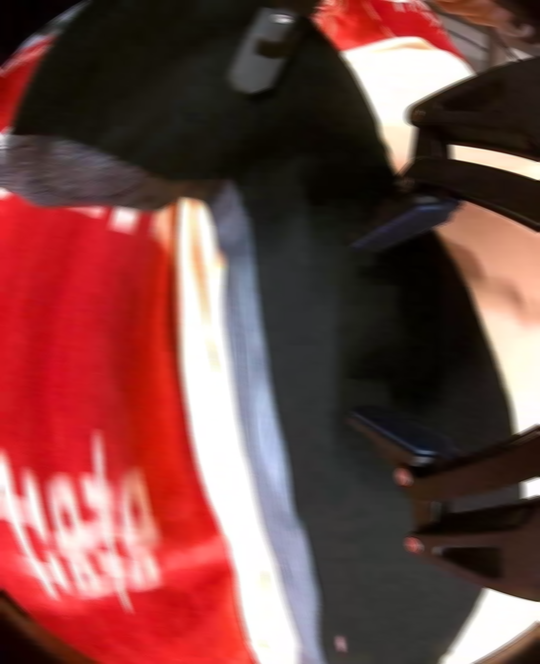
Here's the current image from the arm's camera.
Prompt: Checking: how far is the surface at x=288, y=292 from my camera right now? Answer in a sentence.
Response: It's roughly 15.3 centimeters from the lens.

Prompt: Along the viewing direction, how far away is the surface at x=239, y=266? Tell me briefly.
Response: 16.9 centimeters, roughly.

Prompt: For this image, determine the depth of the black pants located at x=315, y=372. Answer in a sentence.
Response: I'd say 14.5 centimeters.

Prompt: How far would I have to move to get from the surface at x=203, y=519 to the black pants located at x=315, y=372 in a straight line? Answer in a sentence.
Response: It comes to 19.8 centimeters.

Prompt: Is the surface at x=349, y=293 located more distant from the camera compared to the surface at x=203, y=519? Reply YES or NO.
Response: NO.

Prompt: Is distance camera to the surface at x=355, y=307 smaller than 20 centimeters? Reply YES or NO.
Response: YES.

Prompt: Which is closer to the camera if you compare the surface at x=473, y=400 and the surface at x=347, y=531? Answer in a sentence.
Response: The surface at x=473, y=400 sits closer.

